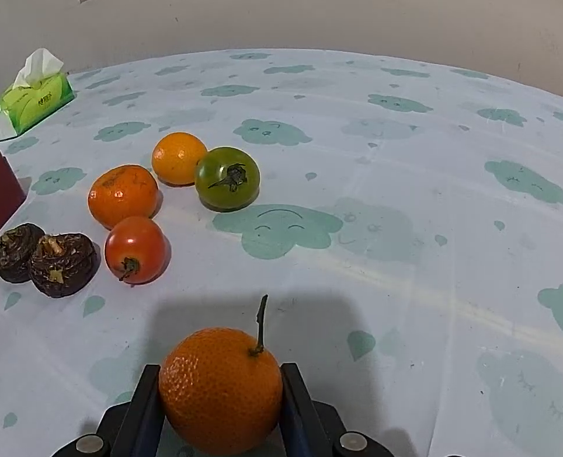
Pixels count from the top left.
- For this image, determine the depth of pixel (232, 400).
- 8.8 cm
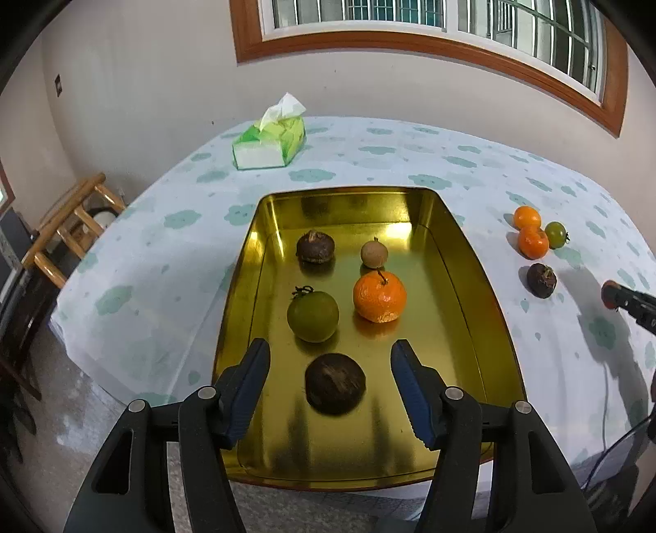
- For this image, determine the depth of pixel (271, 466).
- 12.5 cm
